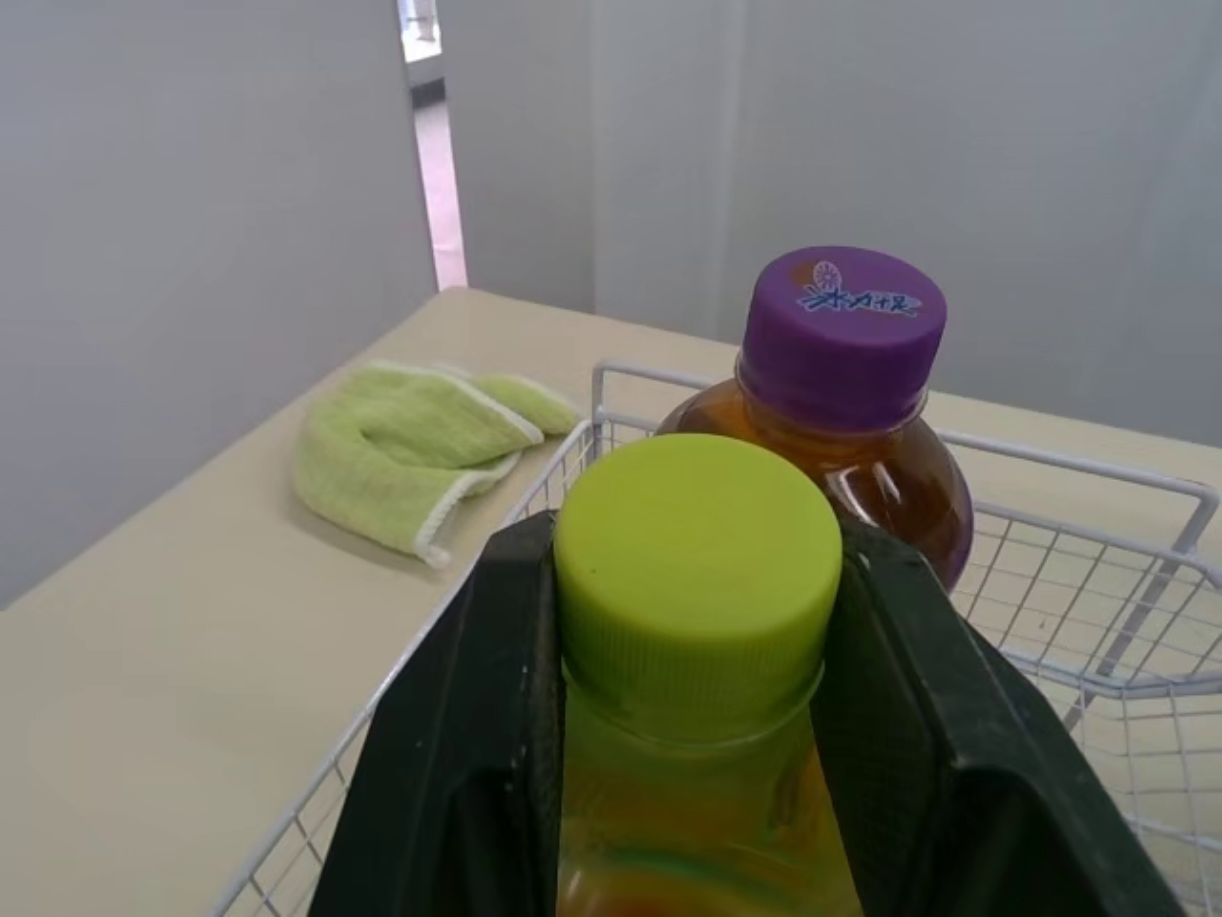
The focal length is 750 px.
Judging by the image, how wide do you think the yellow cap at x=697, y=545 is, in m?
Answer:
Around 0.028 m across.
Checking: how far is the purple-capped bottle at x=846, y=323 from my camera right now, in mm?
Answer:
It's about 101 mm away.
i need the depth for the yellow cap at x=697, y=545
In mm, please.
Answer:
It's about 77 mm away.
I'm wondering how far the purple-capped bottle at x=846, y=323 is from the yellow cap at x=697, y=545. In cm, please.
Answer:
Looks like 4.3 cm.
